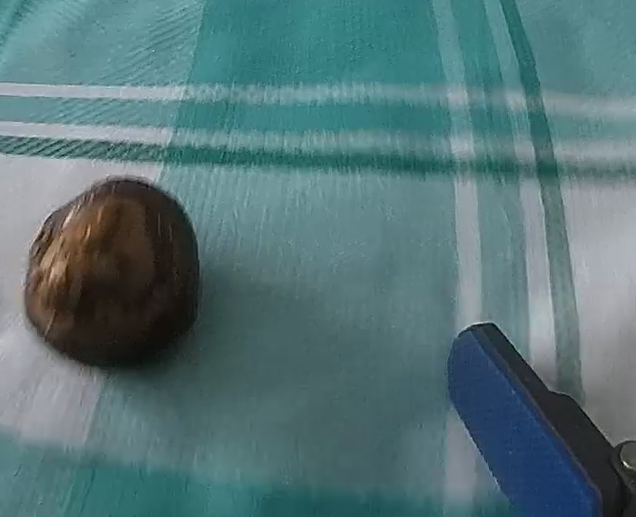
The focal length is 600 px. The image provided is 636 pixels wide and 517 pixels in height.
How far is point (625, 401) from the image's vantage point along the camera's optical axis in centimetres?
11.5

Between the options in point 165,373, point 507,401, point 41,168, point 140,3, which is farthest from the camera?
point 140,3

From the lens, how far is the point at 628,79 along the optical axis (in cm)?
15.5

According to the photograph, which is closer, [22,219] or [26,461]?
[26,461]

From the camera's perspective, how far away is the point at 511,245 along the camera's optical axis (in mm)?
134

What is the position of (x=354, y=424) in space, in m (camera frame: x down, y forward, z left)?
(0.033, 0.117, -0.008)

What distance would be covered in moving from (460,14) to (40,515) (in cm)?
17.6

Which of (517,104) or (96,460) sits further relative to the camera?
(517,104)

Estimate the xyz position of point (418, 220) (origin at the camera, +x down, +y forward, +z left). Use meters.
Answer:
(-0.008, 0.138, -0.024)

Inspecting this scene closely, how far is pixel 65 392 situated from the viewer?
12.1 cm

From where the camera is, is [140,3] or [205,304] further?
[140,3]

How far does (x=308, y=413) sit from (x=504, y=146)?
0.268 feet

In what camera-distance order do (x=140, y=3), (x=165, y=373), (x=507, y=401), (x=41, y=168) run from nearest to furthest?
1. (x=507, y=401)
2. (x=165, y=373)
3. (x=41, y=168)
4. (x=140, y=3)

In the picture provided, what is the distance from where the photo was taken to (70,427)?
0.12 m

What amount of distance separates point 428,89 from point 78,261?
102mm

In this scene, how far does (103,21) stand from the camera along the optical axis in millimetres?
179

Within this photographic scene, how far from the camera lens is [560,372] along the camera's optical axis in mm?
119

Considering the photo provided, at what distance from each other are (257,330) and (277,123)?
0.189 feet

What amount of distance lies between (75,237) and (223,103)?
6.6 cm

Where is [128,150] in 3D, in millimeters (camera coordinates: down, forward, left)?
(-29, 152, 51)

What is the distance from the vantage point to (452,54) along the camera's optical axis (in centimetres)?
16.3

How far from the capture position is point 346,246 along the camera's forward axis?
0.14m

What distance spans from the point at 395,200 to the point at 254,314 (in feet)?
0.14
